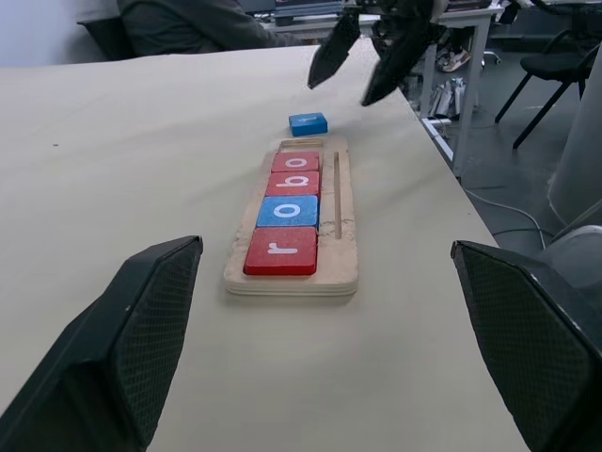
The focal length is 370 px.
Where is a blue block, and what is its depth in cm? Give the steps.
Pixel: (280, 211)
Edge pixels: (260, 210), (317, 211)
Apparent span = sqrt((317 - 260)^2 + (211 - 210)^2) = 57 px
Actual span: about 3.0 cm
Distance from the camera = focal length * actual span / apparent span = 370 * 3.0 / 57 = 19.5 cm
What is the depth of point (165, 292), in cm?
7.5
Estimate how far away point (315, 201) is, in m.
0.196
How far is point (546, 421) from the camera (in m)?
0.063
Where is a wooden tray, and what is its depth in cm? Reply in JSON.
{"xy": [335, 277], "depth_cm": 15.3}
